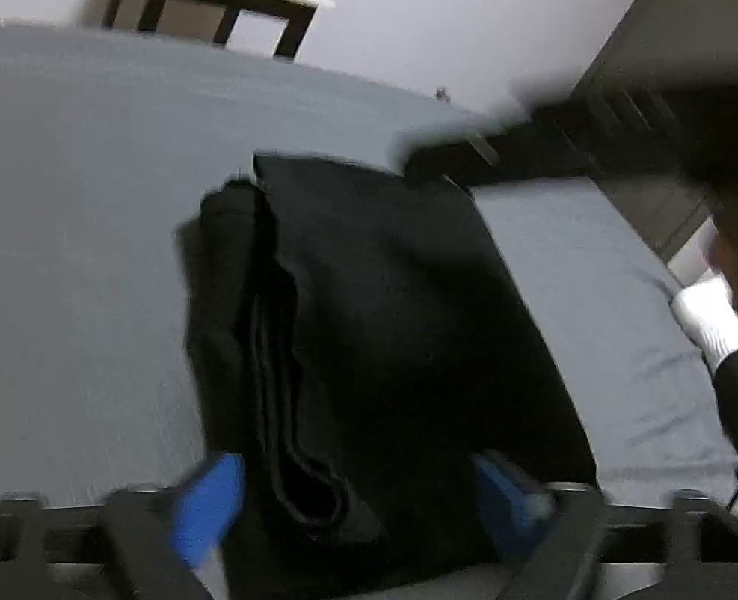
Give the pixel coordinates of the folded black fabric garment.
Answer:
(393,331)

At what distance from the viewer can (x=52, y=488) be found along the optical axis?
0.484ft

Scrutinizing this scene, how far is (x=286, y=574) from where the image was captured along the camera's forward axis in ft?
0.519

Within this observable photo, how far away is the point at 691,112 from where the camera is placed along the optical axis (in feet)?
0.430

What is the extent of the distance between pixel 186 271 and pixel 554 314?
256 mm

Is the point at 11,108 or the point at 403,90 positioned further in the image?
the point at 403,90

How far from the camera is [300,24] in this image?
3.677ft

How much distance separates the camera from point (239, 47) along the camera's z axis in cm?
154.6

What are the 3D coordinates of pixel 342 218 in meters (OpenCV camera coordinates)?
(-0.011, -0.035, 0.242)

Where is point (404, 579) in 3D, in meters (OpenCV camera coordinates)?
(0.013, 0.095, 0.176)

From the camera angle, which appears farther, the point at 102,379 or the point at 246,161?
the point at 246,161

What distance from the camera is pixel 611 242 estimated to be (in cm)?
59.3

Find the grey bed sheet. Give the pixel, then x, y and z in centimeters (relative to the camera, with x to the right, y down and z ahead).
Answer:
[55,255], at (-13.1, -2.0, 21.1)

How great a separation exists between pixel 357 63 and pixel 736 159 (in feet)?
6.070

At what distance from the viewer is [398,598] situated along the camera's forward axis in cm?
17.2

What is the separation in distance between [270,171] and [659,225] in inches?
91.72

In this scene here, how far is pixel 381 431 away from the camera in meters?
0.198

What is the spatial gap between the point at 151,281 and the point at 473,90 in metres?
2.161

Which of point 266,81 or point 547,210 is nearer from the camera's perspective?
point 266,81
